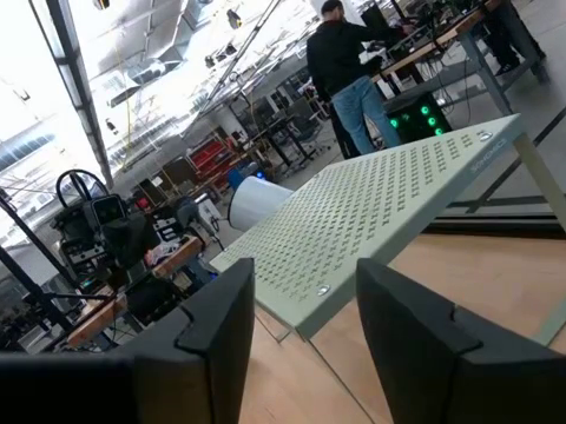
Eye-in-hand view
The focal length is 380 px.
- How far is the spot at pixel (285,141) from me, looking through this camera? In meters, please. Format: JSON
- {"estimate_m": 5.219}
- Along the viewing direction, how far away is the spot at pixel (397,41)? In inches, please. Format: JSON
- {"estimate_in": 134.9}
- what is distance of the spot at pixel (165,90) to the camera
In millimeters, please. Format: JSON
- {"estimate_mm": 4792}
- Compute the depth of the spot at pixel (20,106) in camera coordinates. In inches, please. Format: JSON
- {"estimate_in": 149.6}
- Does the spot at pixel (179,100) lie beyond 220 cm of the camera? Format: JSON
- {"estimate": true}
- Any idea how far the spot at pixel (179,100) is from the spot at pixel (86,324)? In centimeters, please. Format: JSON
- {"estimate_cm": 361.0}
